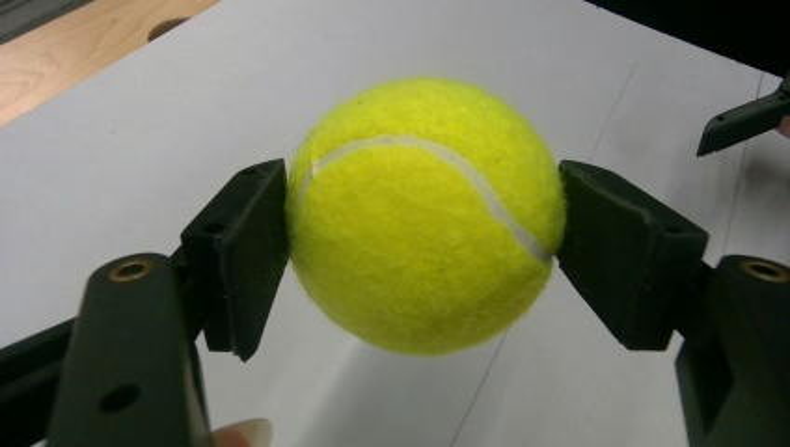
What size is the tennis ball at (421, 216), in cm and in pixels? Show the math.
Actual size ≈ 6.8 cm
Endpoints: (287, 216), (563, 216)
Size in pixels = 563 − 287 = 276 px
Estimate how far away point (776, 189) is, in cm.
27.6
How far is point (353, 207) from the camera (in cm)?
8.9
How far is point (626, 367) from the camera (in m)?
0.20
